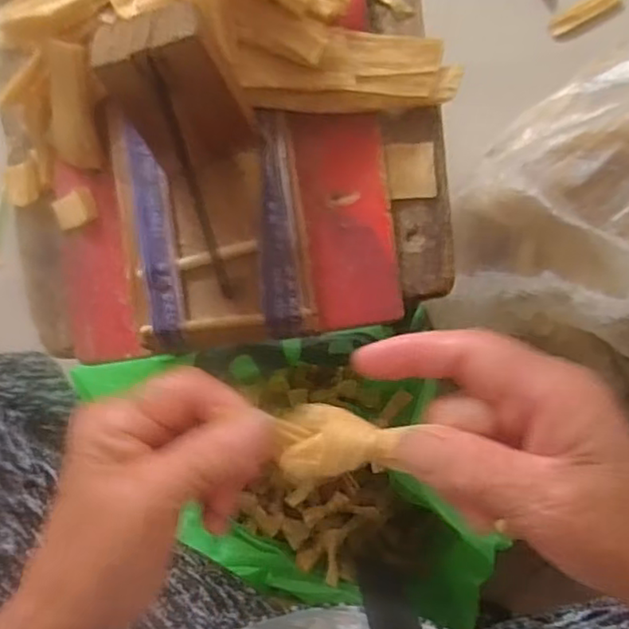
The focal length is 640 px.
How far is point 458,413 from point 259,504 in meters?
0.385

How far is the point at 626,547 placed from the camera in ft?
0.697

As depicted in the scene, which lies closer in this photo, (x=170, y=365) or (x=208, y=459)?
(x=208, y=459)

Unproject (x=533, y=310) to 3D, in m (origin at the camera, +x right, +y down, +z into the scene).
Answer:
(0.179, 0.000, 0.534)

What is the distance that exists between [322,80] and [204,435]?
0.172 m

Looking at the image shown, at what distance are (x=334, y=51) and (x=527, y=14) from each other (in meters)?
0.578

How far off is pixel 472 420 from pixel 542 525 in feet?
0.150

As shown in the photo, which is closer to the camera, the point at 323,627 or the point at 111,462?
the point at 111,462

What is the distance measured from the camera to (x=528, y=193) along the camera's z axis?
1.807 feet

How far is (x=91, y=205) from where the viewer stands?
0.337 meters

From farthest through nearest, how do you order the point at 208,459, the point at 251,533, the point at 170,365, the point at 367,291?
the point at 251,533 → the point at 170,365 → the point at 367,291 → the point at 208,459

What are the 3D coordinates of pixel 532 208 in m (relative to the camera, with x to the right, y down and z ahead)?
(0.179, -0.084, 0.550)

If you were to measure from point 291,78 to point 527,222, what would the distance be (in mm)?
316

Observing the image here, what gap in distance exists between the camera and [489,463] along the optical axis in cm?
21.9

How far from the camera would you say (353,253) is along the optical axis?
319mm

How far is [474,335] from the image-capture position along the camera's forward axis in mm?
237

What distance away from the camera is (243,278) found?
0.307 m

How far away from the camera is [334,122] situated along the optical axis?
0.335 meters

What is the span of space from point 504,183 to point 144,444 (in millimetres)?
428

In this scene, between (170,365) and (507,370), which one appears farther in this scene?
(170,365)

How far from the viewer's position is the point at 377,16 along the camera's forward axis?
348mm

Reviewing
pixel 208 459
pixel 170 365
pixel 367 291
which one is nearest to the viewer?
pixel 208 459

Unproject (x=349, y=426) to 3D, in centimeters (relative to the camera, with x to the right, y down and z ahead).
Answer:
(1.3, 4.3, 23.8)
